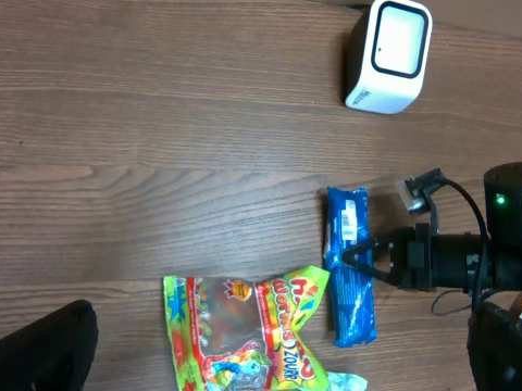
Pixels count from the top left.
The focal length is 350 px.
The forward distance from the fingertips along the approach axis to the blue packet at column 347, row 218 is 29.9cm.
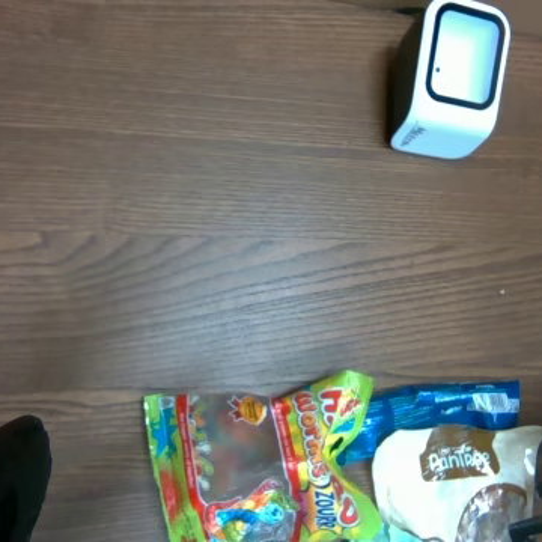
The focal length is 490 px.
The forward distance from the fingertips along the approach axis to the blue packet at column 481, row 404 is 26.4cm.
